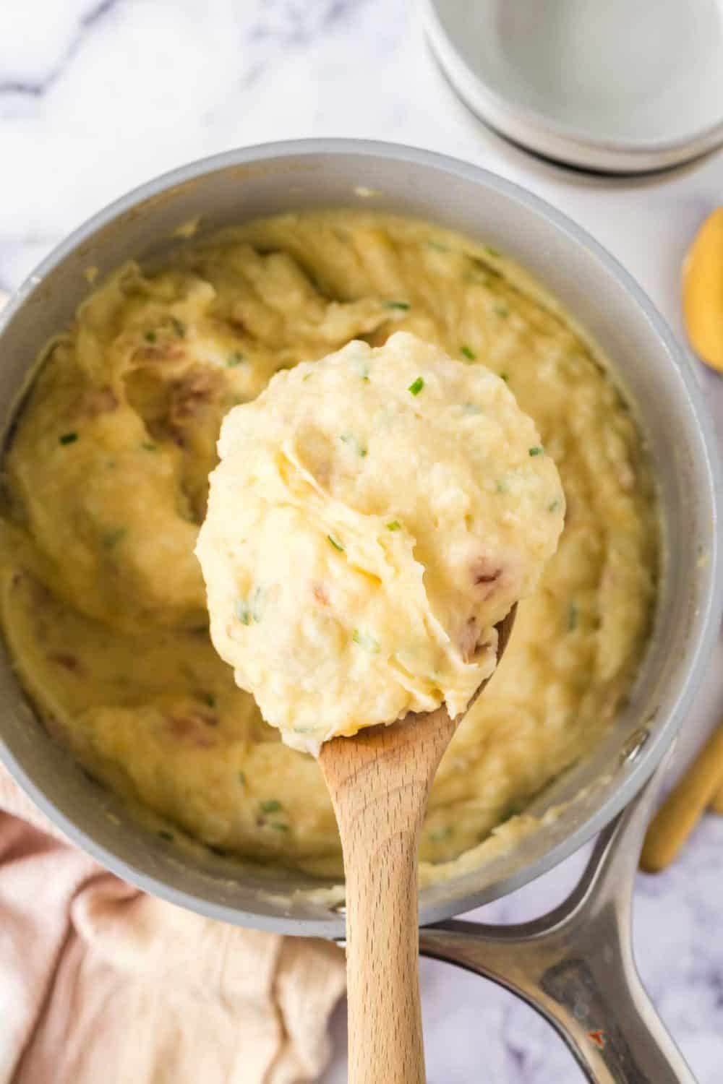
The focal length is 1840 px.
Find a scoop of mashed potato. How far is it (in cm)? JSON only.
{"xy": [371, 537], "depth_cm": 36.6}
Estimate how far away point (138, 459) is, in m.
0.450
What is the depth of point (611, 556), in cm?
46.0
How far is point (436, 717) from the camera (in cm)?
39.4
